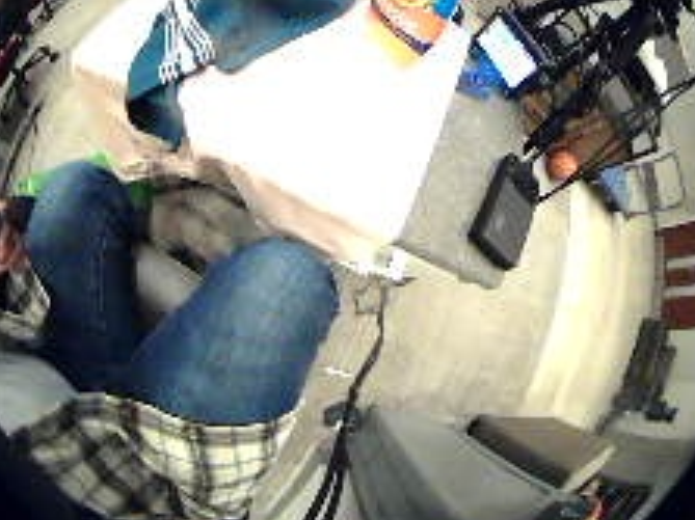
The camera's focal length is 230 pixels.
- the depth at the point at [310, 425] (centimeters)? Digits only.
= 86.3
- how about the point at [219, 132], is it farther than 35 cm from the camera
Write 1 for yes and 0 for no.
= 0
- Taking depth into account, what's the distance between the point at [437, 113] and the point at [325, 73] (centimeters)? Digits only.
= 14.8
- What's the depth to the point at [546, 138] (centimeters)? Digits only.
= 26.8
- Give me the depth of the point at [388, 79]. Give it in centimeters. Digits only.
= 23.3
